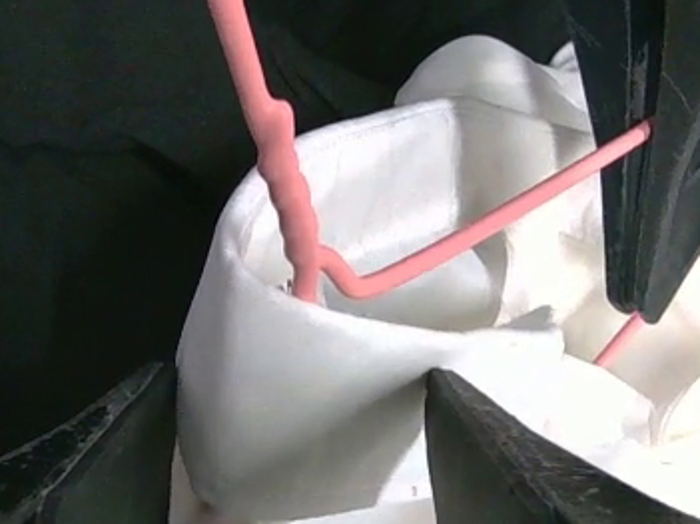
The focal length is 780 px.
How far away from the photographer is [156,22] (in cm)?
17.2

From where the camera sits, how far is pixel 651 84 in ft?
0.610

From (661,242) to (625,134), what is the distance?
28mm

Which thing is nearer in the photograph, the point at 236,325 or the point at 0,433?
the point at 236,325

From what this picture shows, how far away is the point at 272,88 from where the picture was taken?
0.638 ft

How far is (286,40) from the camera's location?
0.661 feet

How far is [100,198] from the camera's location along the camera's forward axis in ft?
0.534

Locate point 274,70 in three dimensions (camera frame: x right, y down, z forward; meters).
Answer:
(-0.019, -0.047, 0.195)

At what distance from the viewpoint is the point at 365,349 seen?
132 millimetres

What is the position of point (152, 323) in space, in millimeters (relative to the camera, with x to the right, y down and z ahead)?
(-45, 14, 177)

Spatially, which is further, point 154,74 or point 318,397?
point 154,74

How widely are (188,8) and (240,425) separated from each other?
0.099 metres

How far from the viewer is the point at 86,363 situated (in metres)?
0.167

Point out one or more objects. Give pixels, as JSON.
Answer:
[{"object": "pink hanger", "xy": [252, 68]}]

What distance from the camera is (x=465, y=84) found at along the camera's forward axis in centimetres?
24.7

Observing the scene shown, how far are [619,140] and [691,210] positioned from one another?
26mm

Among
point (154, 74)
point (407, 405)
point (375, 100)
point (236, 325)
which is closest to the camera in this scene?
point (236, 325)

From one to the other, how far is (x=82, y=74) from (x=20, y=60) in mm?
13
